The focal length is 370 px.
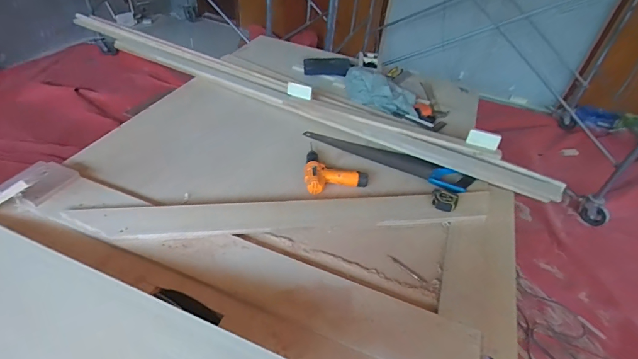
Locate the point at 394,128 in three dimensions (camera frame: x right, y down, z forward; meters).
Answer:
(0.275, -0.183, 1.329)

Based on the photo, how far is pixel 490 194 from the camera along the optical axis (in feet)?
3.84

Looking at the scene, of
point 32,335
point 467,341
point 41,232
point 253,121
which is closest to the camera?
point 32,335

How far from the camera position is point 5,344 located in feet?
2.17

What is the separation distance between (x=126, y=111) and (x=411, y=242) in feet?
7.29

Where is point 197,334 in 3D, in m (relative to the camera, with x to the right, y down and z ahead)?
(-0.215, 0.276, 0.653)

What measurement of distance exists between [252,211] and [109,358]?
478mm

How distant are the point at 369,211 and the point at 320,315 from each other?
1.040 ft

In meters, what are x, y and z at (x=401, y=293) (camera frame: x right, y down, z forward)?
(0.204, 0.280, 0.905)

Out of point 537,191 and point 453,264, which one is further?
point 537,191

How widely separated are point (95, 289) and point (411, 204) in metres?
0.80

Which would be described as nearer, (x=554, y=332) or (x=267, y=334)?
(x=267, y=334)

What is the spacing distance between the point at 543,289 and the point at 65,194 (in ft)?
6.72

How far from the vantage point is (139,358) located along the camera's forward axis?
2.049ft

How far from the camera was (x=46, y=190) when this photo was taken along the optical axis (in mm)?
998

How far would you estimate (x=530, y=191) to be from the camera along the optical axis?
1161 millimetres

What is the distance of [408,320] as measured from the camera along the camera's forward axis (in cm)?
82.5

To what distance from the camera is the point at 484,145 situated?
1.22 m

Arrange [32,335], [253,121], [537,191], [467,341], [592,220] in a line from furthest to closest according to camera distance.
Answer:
[592,220]
[253,121]
[537,191]
[467,341]
[32,335]

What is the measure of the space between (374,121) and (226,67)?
758 millimetres

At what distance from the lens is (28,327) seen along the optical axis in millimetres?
682

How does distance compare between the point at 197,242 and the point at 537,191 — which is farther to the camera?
the point at 537,191

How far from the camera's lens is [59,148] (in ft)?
7.35
